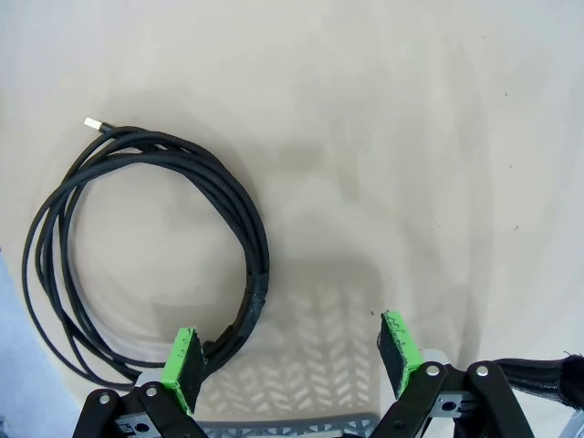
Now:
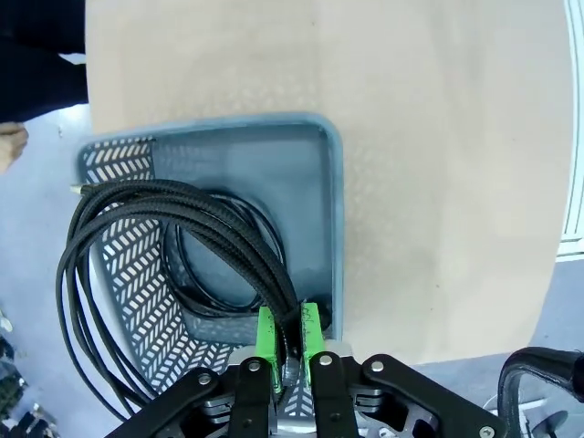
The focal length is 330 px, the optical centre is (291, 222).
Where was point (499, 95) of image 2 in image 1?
[563, 332]
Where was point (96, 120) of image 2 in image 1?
[70, 387]
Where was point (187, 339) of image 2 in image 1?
out of view
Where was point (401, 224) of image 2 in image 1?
out of view
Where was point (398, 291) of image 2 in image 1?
out of view
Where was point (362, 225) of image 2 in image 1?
out of view
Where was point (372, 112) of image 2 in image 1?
hidden
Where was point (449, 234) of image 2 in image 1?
out of view
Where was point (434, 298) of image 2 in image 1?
out of view
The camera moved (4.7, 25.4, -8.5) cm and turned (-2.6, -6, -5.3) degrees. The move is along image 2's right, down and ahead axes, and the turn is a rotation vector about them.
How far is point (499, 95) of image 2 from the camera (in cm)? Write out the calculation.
Same point in image 1: (563, 332)
Lens distortion: too large to triangulate
Estimated depth ≈ 28.4 cm
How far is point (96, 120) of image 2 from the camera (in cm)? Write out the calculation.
Same point in image 1: (70, 387)
Lens distortion: too large to triangulate
Estimated depth ≈ 34.9 cm
